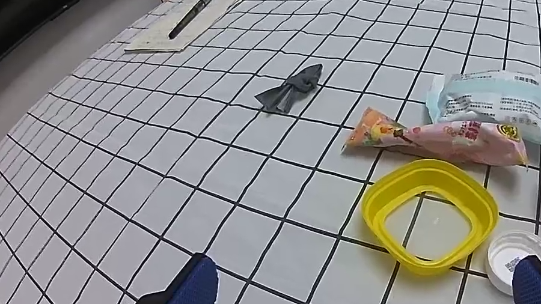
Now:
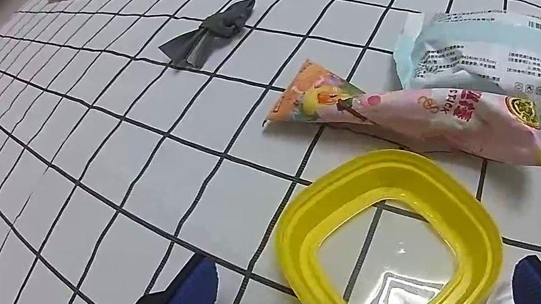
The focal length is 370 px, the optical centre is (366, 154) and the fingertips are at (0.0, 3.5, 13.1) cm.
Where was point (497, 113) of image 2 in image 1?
[492, 134]
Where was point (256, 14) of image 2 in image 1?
[323, 76]
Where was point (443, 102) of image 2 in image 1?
[458, 129]
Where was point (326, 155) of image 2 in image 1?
[384, 167]
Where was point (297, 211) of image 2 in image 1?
[371, 196]
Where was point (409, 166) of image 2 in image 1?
[439, 170]
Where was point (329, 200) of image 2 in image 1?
[388, 192]
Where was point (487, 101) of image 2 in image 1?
[485, 127]
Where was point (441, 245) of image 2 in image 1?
[462, 217]
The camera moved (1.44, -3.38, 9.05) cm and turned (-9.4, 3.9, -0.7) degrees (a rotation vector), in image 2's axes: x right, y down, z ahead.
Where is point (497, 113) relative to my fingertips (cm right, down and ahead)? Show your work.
In image 1: (492, 134)
Lens distortion: small
With the camera's turn undone = (492, 134) rotated by (9.4, -3.9, 0.7) degrees = (467, 74)
Shift in y = 74 - 113 = -39 px
Pixels from centre = 74 - 154 = -80 px
Depth = (focal length * move down - pixels from centre * move ahead) / shift = (370 * (-3.38) - (-80) * 9.05) / (-39) = (-1250.6 - (-724)) / (-39) = -526.6 / (-39) = 13.5 cm
Right of the camera: about 5.0 cm
Down from the camera: about -1.6 cm
From the fingertips = (right, down, depth) - fingertips = (5.0, -1.6, 13.5) - (0.0, 3.5, 13.1) = (5.0, -5.1, 0.4) cm
Would closing now pinch that exact spot? no
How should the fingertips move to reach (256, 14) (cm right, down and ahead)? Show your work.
In image 1: (323, 76)
Lens distortion: too large to triangulate
Depth by eye: about 23.6 cm
Right of the camera: about -7.6 cm
Down from the camera: about -9.7 cm
From the fingertips = (right, down, depth) - fingertips = (-7.6, -9.7, 23.6) - (0.0, 3.5, 13.1) = (-7.6, -13.2, 10.5) cm
Would closing now pinch that exact spot? no
